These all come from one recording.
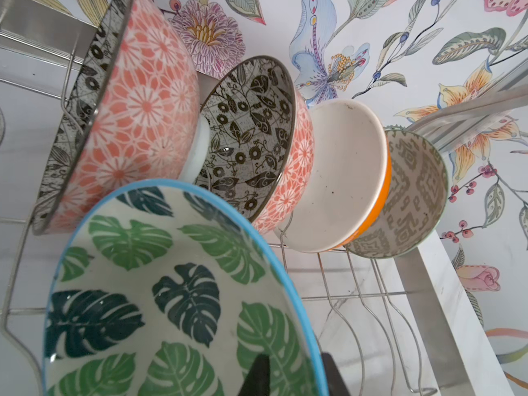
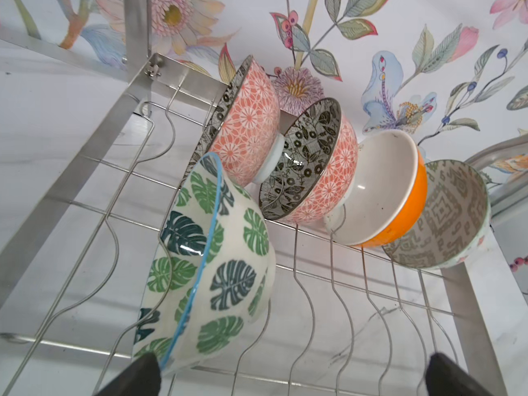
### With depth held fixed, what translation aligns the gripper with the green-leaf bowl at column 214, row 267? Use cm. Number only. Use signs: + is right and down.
-3, -2

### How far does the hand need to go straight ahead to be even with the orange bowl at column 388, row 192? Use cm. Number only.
16

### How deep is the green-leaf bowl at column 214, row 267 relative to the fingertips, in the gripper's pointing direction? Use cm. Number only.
3

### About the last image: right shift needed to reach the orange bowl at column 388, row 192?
yes

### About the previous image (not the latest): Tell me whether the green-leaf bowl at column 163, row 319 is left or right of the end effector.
left

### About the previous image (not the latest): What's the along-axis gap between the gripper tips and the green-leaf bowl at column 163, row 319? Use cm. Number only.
3

